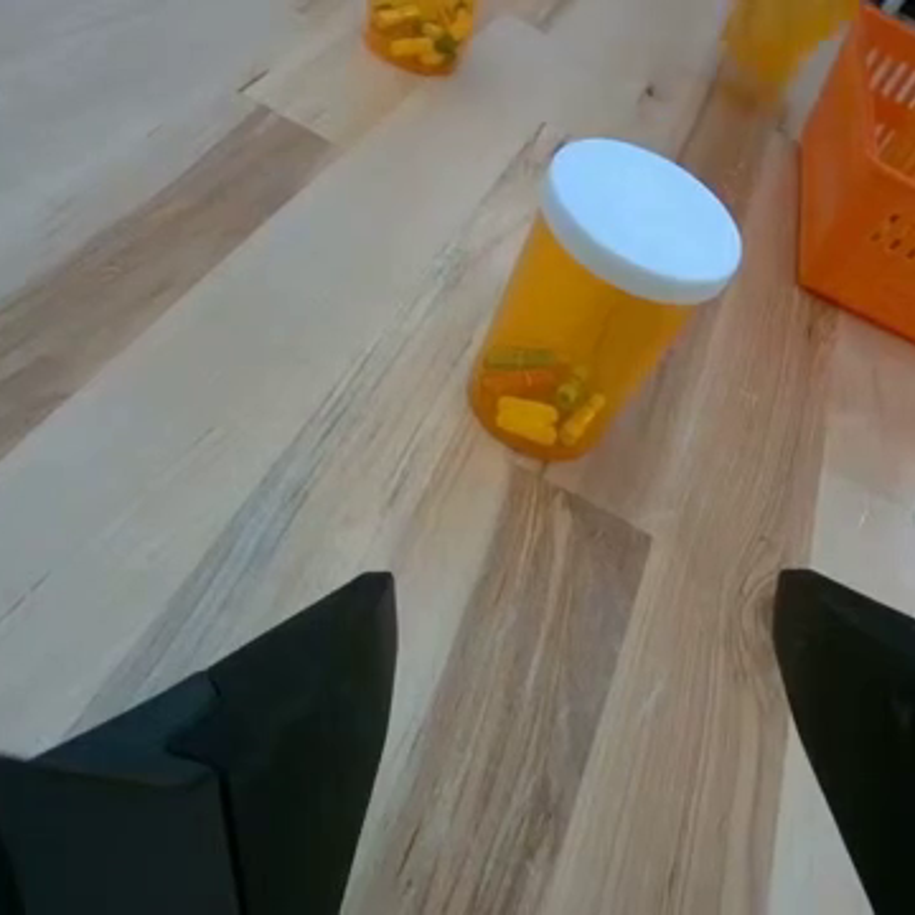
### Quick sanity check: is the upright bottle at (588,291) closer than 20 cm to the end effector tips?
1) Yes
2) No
1

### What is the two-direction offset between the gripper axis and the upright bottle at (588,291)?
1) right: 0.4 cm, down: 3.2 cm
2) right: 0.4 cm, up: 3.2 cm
2

